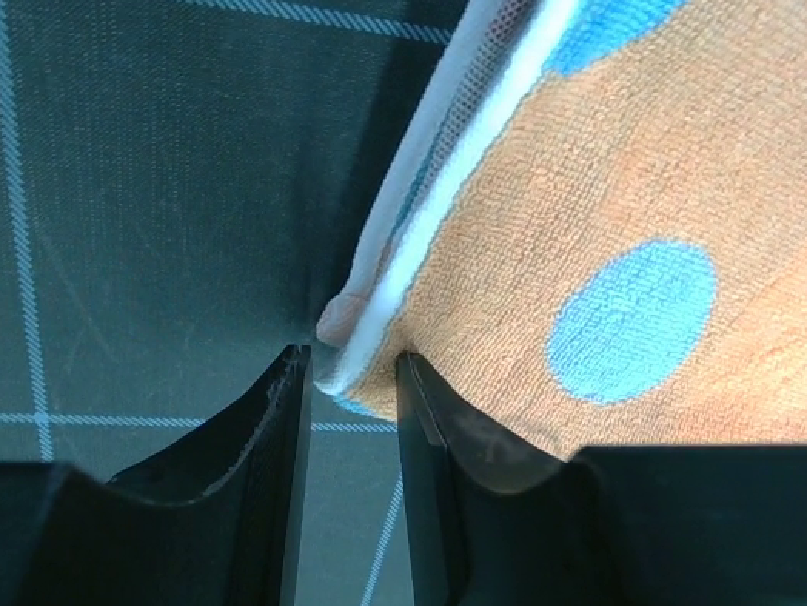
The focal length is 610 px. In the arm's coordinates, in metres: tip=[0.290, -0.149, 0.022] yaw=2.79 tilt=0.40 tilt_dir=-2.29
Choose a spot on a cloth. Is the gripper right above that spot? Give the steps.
Cloth: pixel (619, 252)
Going straight down, the gripper lands at: (352, 367)
Gap right in the picture ≈ 0.062 m
Gap up in the picture ≈ 0.029 m
Picture right, in the arm's axes = (cos(yaw), sin(yaw)) = (cos(2.79), sin(2.79)) = (-0.939, 0.344)
Picture up, in the arm's axes = (-sin(yaw), cos(yaw)) = (-0.344, -0.939)
Move = gap right × picture right + gap up × picture up = 0.062 × (-0.939, 0.344) + 0.029 × (-0.344, -0.939) = (-0.068, -0.006) m
Target = tip + move = (0.290, -0.149) + (-0.068, -0.006) = (0.222, -0.155) m
Distance to move = √((-0.068)² + (-0.006)²) = 0.068 m
Lined up (within 0.02 m)? 0.068 ≥ 0.02, so no
